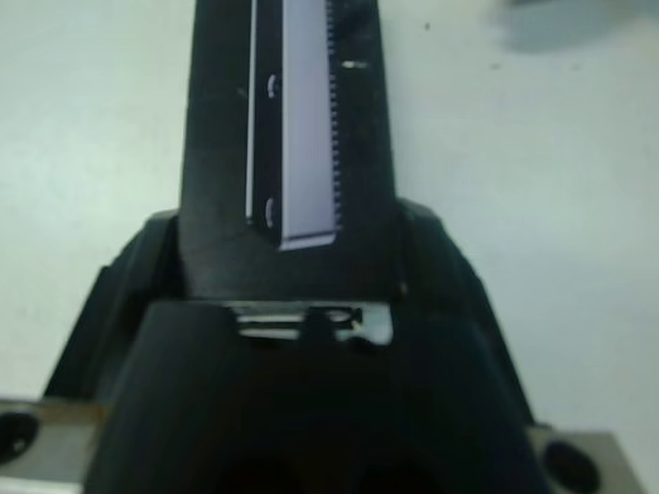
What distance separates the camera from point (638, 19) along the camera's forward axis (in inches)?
6.73

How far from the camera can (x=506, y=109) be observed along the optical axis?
6.09 inches

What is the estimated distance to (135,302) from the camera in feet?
0.232

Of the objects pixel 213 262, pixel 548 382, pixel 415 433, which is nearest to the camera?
pixel 415 433

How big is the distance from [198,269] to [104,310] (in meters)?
0.024

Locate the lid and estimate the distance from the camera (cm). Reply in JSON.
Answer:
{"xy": [285, 63], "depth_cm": 10.1}

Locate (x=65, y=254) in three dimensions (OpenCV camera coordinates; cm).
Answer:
(-9.1, 0.3, 11.9)

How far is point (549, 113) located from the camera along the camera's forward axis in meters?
0.158

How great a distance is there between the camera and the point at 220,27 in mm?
103

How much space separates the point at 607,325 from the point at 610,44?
0.117 m

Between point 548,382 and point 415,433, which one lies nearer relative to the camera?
point 415,433

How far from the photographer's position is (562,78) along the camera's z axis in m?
0.161

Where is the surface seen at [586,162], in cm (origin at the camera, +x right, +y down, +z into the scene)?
(10.2, -3.4, 16.0)

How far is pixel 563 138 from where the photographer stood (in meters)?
0.159

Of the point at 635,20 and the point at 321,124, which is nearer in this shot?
the point at 321,124

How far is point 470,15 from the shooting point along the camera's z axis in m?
0.155

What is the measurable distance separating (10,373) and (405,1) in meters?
0.198

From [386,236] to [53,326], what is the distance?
0.113 metres
